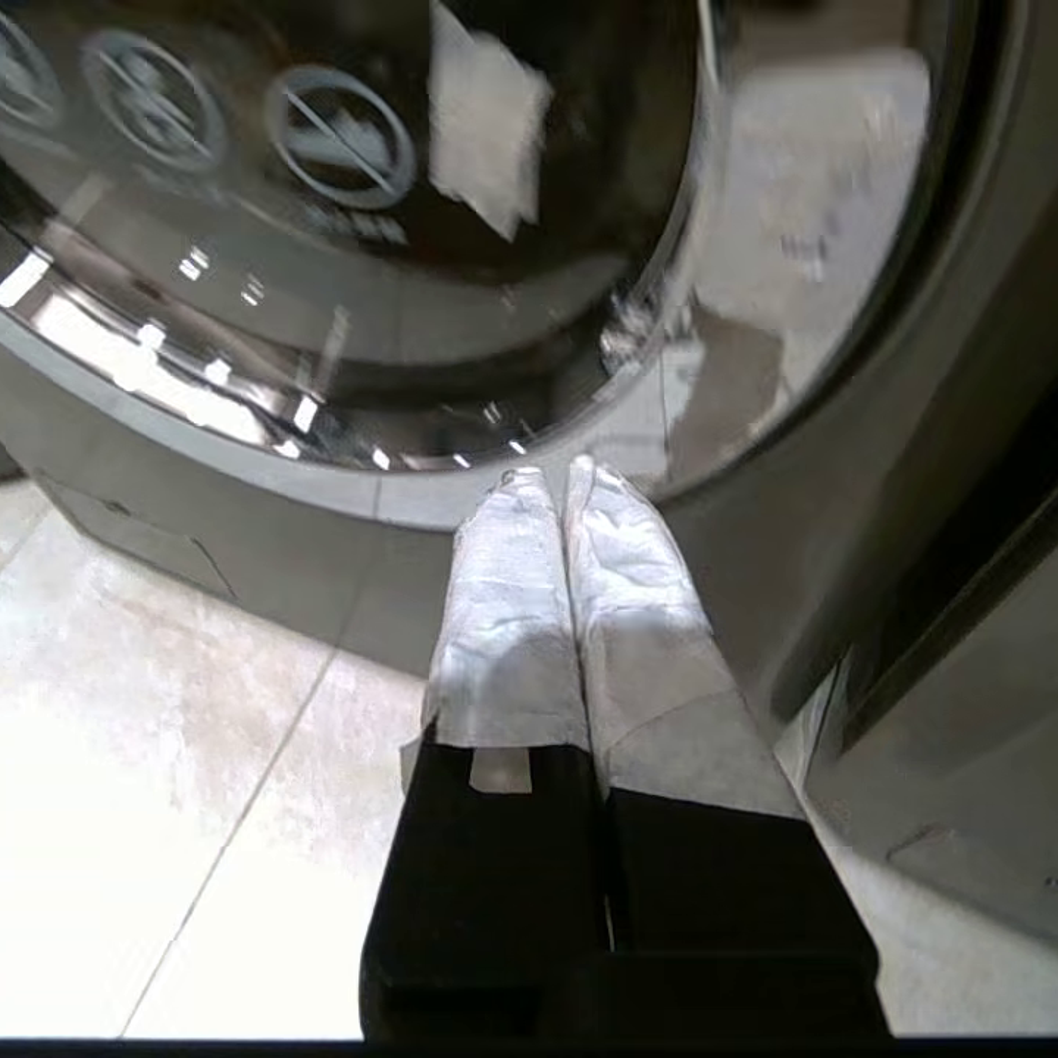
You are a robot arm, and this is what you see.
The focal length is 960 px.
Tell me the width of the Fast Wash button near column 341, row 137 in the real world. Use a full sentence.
The span of the Fast Wash button near column 341, row 137 from edge to edge is 5.8 cm.
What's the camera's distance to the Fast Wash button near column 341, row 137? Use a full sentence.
The range from the camera to the Fast Wash button near column 341, row 137 is 34.1 cm.
